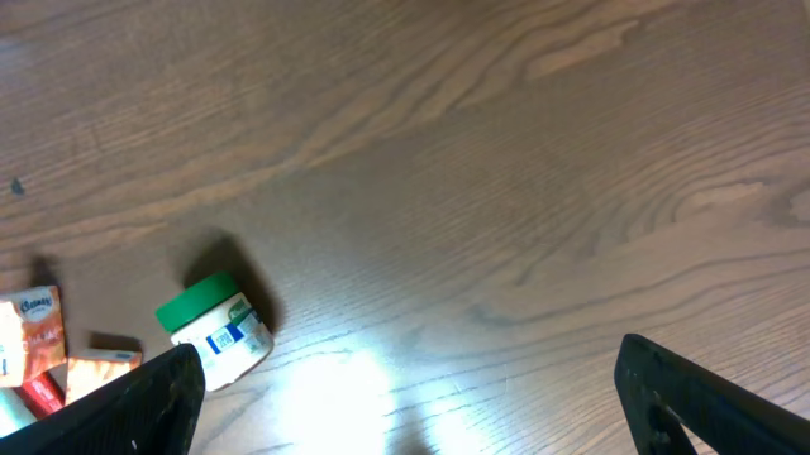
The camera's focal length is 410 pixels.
Q1. Moving forward 40 centimetres along where it's aimed, does the hand stay short of the small orange packet at [32, 330]? Answer yes or no.
A1. no

Q2. How far must the end effector move forward until its tips are level with the lid at [215, 290]? Use centimetres.
A2. 21.5 centimetres

Q3. How far to the left or right of where the gripper is pointing is the small orange packet at [32, 330]? Use centimetres.
A3. 31.8 centimetres left

